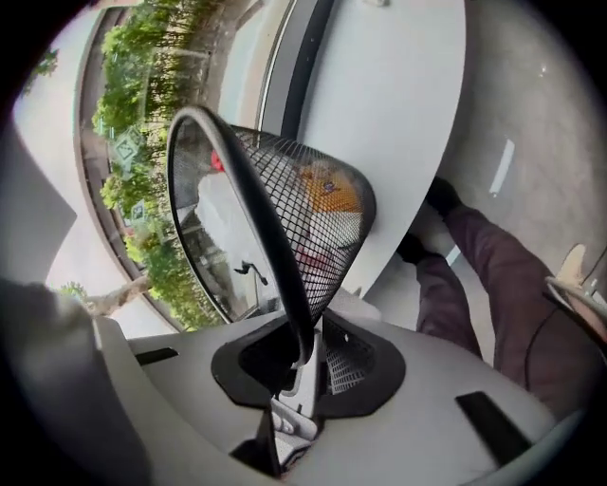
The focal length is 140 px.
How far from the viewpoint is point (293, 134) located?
0.861 feet

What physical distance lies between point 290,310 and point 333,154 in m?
0.278

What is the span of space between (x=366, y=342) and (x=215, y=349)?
0.072 m

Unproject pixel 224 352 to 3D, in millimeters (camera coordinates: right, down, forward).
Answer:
(-38, 50, 50)

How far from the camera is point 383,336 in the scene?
0.061 metres

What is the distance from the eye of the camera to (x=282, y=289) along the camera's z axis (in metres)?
0.070

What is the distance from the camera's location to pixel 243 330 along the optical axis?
69 mm

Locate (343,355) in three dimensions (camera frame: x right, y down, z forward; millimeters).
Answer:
(22, 69, 73)

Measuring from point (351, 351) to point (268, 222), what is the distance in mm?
82

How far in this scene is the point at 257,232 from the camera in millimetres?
62

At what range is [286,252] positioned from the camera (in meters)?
0.068

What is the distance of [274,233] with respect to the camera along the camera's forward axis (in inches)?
2.55

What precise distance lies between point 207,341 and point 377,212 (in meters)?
0.282

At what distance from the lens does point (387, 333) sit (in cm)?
6.3

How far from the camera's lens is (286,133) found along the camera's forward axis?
25.1cm

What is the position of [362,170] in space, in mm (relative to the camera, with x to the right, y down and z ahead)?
(101, -130, 234)
